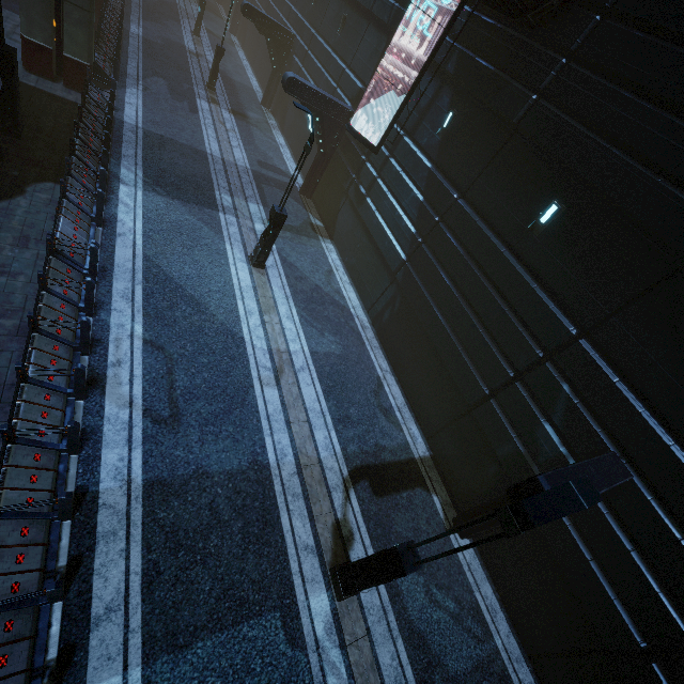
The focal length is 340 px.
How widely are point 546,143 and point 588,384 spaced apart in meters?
6.46

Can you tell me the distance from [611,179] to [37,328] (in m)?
13.0

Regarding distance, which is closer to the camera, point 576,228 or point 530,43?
point 576,228

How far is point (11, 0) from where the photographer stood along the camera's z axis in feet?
54.5

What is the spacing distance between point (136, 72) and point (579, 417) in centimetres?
2587

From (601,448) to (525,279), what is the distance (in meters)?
4.54

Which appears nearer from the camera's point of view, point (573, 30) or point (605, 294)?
point (605, 294)

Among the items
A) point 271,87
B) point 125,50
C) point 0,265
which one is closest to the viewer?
point 0,265

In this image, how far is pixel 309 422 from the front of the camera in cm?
1005

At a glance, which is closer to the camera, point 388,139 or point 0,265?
point 0,265

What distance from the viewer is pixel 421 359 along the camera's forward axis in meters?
12.5

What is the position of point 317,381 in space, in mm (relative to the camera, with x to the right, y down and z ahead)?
(-789, 1280, 11219)

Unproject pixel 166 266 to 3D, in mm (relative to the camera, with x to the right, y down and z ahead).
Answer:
(-5643, -2418, 10977)

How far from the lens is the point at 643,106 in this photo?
759 cm

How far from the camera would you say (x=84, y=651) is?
5.25 metres

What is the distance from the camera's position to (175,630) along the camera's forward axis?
5.90m

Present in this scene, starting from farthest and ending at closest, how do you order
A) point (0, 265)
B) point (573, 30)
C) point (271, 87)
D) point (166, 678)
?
point (271, 87), point (573, 30), point (0, 265), point (166, 678)

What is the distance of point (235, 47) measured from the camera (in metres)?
33.0

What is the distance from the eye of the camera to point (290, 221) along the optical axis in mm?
16953

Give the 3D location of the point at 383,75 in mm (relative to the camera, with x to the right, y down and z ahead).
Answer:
(1759, -11397, 14617)

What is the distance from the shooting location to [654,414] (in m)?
7.39

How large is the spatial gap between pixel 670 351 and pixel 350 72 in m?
18.7

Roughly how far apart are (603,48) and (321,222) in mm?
12759
